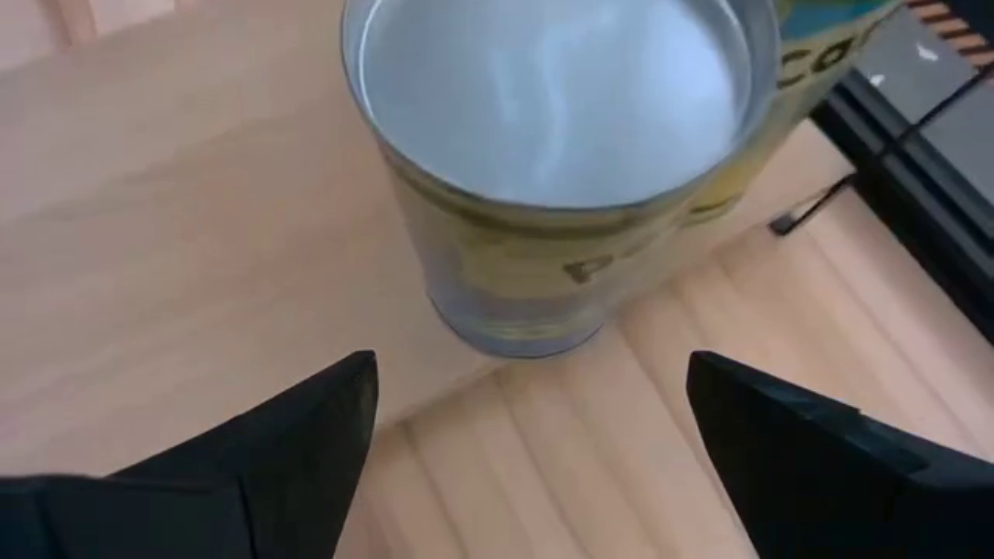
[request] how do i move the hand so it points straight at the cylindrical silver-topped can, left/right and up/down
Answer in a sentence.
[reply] 0.5 centimetres to the right and 5.8 centimetres up should do it.
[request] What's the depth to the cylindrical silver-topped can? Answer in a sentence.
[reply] It's about 8.2 centimetres away.
